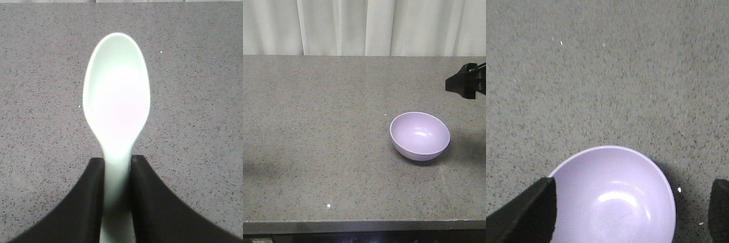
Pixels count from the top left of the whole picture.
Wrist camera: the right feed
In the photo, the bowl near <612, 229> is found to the left of the gripper.
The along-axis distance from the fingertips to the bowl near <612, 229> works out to 5.2 in.
